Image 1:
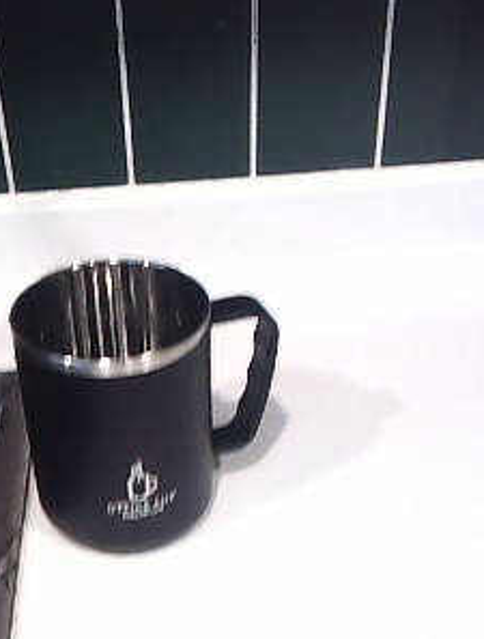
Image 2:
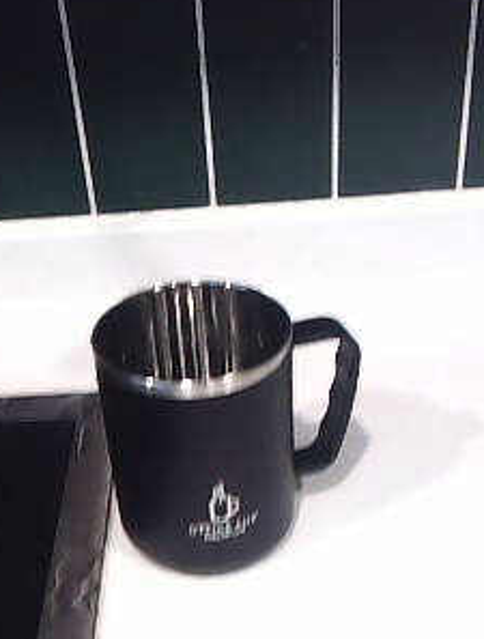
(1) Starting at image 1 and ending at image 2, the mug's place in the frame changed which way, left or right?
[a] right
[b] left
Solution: a
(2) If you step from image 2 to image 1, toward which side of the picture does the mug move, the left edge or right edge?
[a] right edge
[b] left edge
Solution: b
